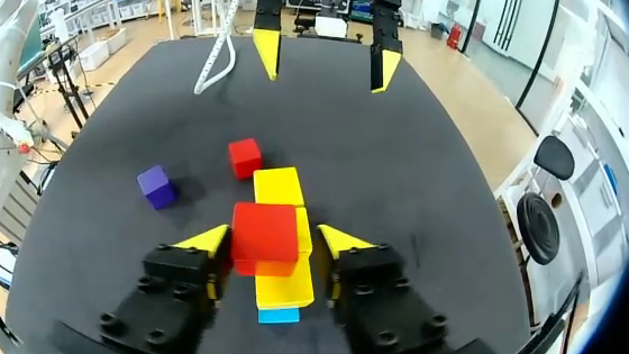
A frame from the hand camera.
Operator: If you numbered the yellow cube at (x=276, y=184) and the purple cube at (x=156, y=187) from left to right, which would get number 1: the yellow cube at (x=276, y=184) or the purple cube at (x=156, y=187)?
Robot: The purple cube.
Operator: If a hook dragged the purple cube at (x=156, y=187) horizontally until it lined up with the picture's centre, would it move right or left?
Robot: Right.
